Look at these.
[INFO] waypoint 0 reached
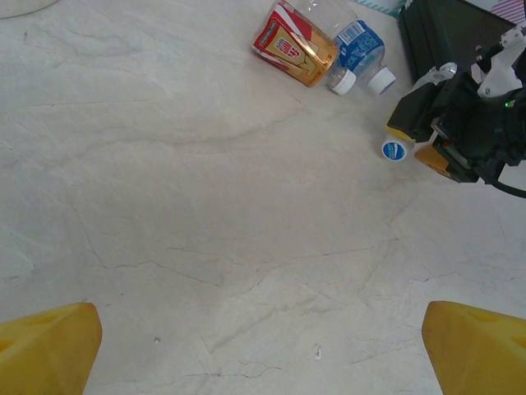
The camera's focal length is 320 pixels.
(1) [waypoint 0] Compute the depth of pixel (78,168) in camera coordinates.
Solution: ~10.8 inches
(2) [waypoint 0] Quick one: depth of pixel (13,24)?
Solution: ~12.2 inches
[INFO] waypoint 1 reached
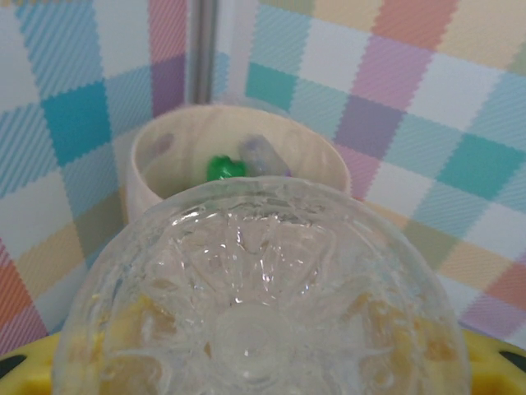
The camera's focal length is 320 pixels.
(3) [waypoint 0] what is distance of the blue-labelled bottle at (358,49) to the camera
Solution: ~15.7 inches
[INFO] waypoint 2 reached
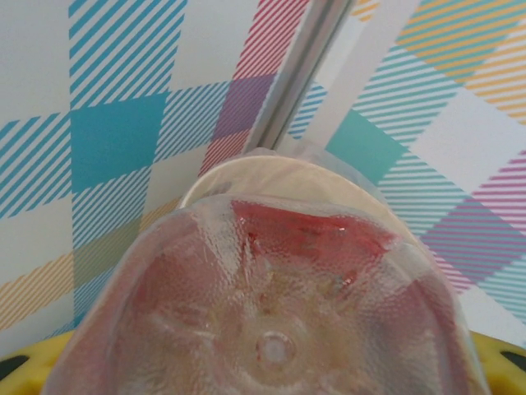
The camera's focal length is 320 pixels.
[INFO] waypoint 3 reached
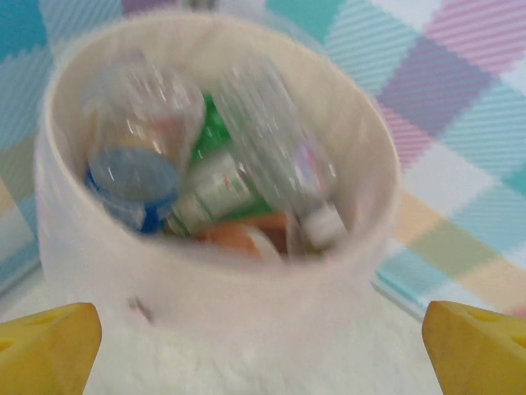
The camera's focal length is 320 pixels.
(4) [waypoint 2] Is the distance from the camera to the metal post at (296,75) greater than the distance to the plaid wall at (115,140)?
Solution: Yes
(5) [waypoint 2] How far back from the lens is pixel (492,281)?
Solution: ~15.5 inches
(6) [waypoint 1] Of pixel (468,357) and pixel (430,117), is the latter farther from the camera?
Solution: Yes
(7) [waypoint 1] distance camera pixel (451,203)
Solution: ~20.6 inches
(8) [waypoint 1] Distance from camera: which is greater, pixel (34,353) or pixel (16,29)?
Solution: Pixel (16,29)
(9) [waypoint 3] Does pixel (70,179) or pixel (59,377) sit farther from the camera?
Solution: Pixel (70,179)
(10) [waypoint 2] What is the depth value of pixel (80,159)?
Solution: ~10.2 inches
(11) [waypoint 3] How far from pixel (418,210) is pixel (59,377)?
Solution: ~18.6 inches
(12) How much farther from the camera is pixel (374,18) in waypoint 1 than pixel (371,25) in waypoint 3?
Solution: 3.4 inches
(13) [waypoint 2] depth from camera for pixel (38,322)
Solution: ~15.1 inches
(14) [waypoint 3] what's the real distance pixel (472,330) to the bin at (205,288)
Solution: ~5.1 inches
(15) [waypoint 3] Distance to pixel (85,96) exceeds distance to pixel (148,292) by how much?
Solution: ~2.4 inches
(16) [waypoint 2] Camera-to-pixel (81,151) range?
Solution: ~10.0 inches
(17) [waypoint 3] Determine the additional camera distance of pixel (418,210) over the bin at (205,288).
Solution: ~11.1 inches
